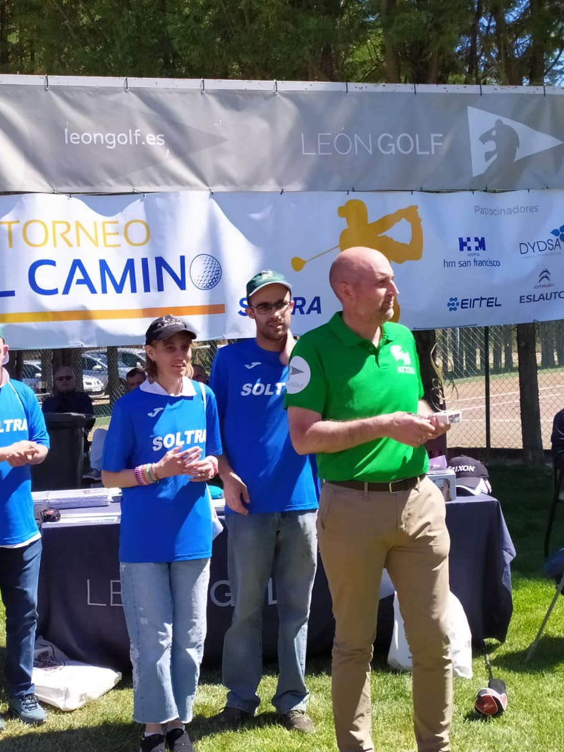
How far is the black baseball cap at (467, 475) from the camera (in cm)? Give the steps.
Opposite edges: (448, 468), (486, 468)
Physical size ≈ 22.1 cm
Size in the image = 486 - 448 = 38 px
Focal length ≈ 890 px
Depth = focal length * physical size / size in the image = 890 * 22.1 / 38 = 517.6 cm
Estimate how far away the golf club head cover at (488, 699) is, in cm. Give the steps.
Opposite edges: (493, 678), (493, 716)
Physical size ≈ 16.6 cm
Size in the image = 716 - 678 = 38 px
Depth = focal length * physical size / size in the image = 890 * 16.6 / 38 = 388.8 cm
